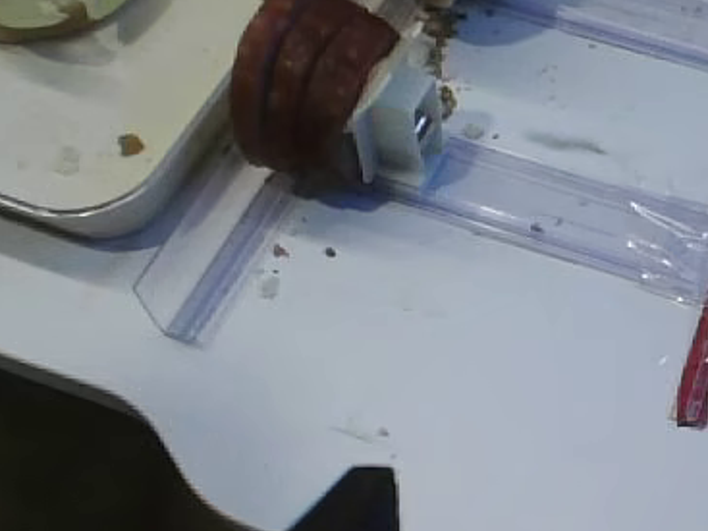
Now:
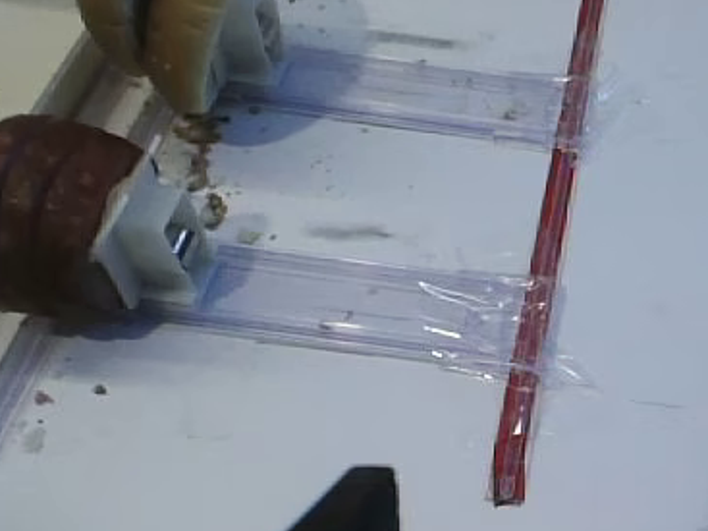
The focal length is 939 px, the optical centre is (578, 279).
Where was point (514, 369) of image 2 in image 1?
out of view
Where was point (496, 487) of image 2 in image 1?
[681, 409]
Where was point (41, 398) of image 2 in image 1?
[278, 251]
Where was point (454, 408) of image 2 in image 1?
[648, 327]
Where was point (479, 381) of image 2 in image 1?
[674, 305]
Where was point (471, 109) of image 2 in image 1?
[697, 38]
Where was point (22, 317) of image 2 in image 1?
[268, 173]
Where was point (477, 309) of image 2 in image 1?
[682, 237]
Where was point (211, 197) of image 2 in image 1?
[443, 90]
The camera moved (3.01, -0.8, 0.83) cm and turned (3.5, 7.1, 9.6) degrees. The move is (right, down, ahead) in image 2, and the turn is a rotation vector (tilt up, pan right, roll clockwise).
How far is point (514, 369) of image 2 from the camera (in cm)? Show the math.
Same point in image 1: out of view, so can't triangulate
Estimated depth ≈ 32.6 cm
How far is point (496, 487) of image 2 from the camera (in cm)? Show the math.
Same point in image 1: (681, 409)
Lens distortion: small
With the camera's turn undone = (681, 409) rotated by (-3.5, -7.1, -9.6) degrees = (590, 457)
Shift in x = 590 - 496 = 94 px
Pixels from centre = 590 - 578 = 12 px
Depth = (focal length × move right - pixels from centre × move ahead) / shift = (939 × 3.01 - 12 × 0.83) / 94 = (2826.39 - 9.96) / 94 = 2816.43 / 94 = 30.0 cm
